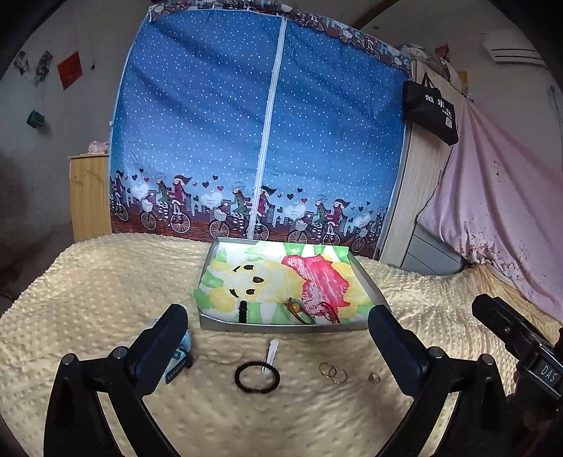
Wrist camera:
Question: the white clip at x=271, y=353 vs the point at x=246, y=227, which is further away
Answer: point at x=246, y=227

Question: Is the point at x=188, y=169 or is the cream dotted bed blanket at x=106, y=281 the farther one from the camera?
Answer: point at x=188, y=169

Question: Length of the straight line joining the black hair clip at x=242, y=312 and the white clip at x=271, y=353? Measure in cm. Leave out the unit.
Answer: 9.7

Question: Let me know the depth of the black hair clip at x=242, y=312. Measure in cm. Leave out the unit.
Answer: 35.1

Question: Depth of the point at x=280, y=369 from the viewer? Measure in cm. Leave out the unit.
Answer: 26.0

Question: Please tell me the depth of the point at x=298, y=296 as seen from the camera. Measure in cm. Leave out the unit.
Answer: 41.5

